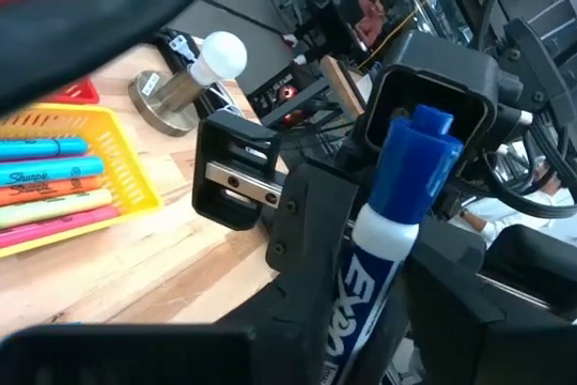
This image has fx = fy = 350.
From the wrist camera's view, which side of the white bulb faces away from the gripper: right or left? left
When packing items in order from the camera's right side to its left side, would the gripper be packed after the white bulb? no
